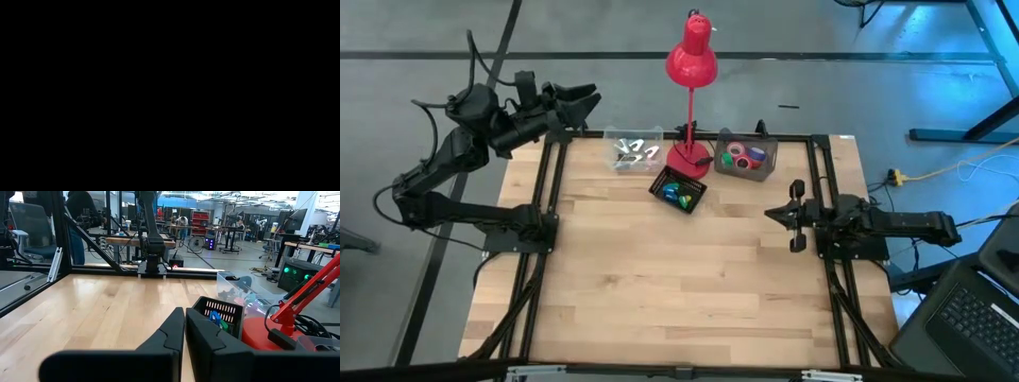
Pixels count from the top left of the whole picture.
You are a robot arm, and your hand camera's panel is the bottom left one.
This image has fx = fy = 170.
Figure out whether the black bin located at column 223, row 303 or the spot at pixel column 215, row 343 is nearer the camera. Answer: spot at pixel column 215, row 343
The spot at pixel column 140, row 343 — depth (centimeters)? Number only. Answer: 35.6
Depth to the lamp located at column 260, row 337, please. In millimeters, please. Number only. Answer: 356
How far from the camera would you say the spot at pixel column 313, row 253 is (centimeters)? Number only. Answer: 310.7
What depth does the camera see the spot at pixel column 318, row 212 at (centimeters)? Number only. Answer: 307.5
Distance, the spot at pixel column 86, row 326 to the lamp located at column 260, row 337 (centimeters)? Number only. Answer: 38.0
